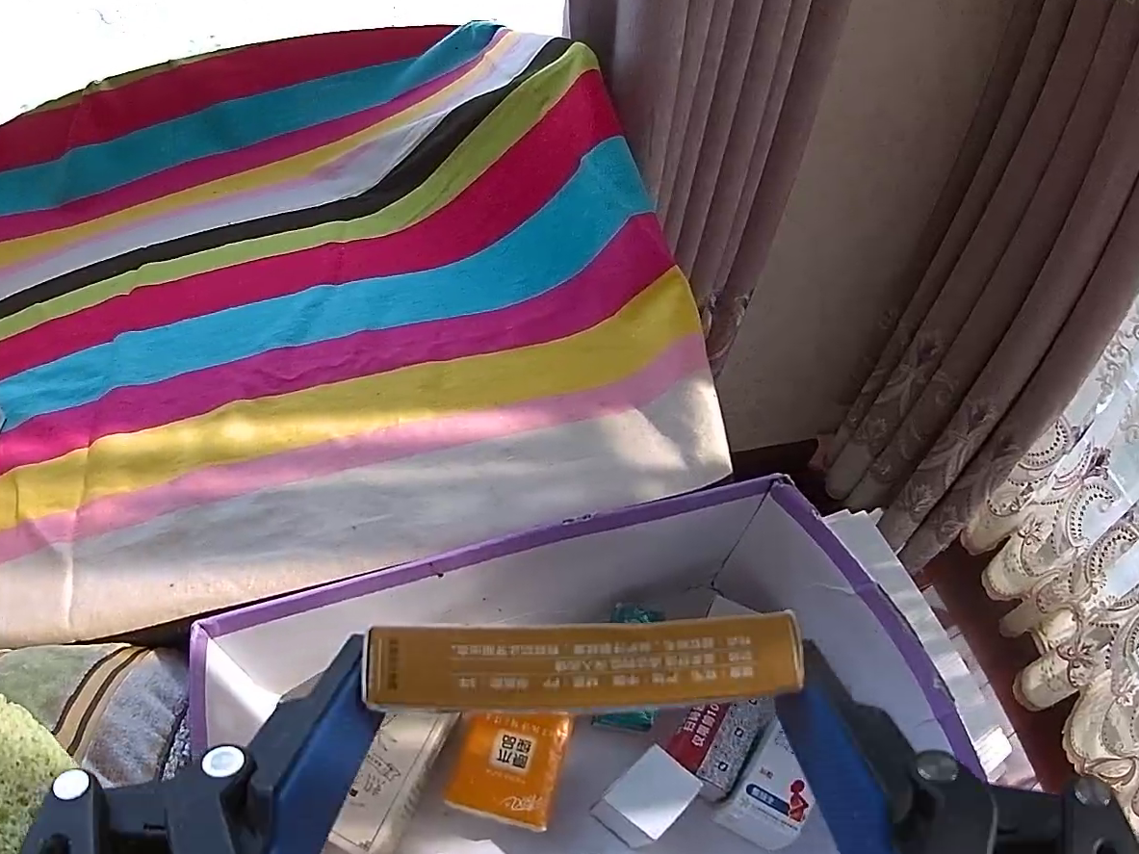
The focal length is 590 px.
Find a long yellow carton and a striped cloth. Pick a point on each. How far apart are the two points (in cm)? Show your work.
Long yellow carton: at (582, 671), depth: about 9.8 cm
Striped cloth: at (268, 289), depth: about 35.7 cm
Difference across the image: about 27.7 cm
Depth difference = 35.7 - 9.8 = 25.9 cm
Total distance = sqrt(difference across the image^2 + depth difference^2) = sqrt(27.7^2 + 25.9^2) = 37.9 cm
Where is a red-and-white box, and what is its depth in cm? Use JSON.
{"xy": [715, 741], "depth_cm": 28.5}
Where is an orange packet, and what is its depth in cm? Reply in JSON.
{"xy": [510, 767], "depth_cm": 26.5}
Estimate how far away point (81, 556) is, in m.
0.210
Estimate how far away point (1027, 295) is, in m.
0.577
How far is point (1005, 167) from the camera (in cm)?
55.3
